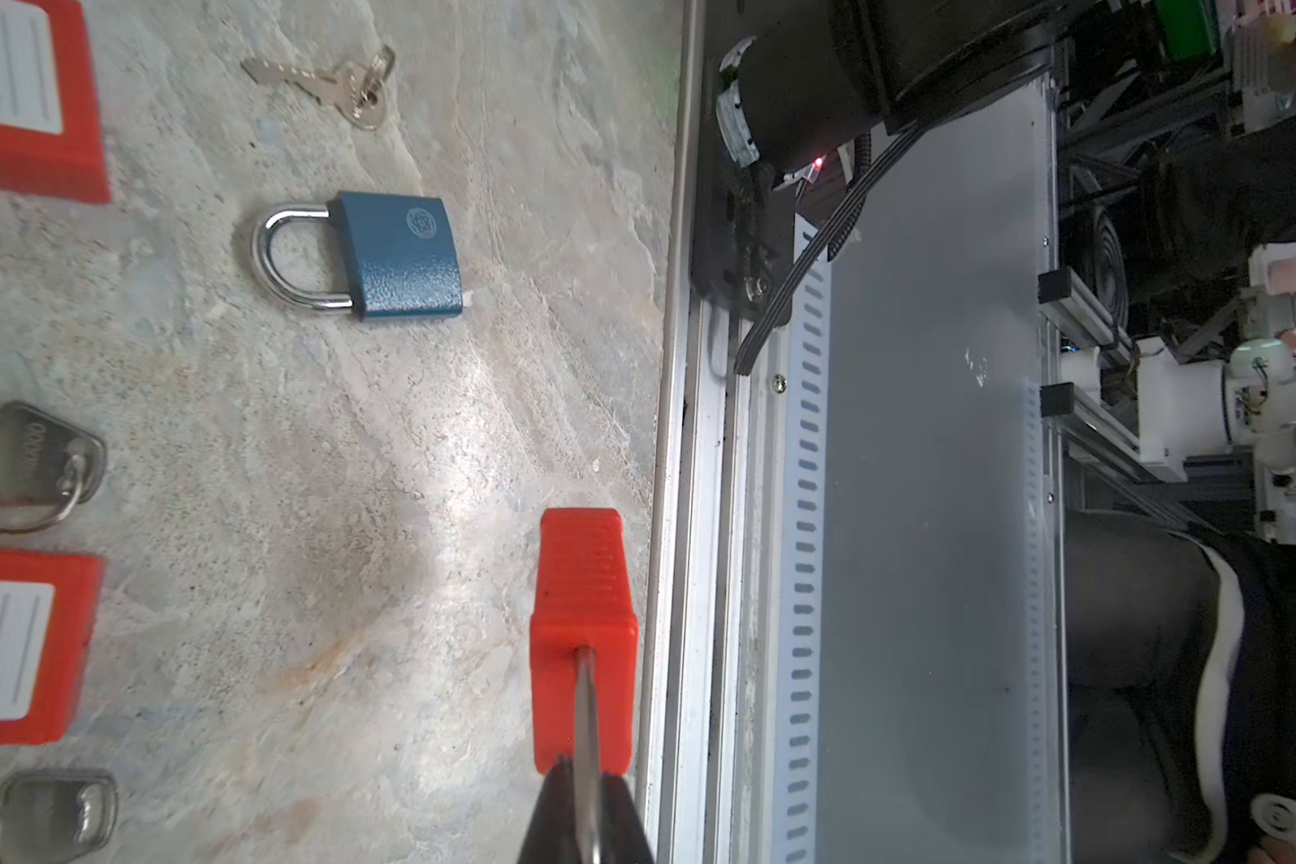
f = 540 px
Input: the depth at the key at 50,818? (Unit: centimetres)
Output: Approximately 13.3 centimetres.
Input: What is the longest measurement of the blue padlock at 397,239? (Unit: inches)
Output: Approximately 2.4 inches.
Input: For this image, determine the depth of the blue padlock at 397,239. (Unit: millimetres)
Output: Approximately 177 millimetres.
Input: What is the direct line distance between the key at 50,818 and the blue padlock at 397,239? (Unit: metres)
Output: Approximately 0.172 metres.
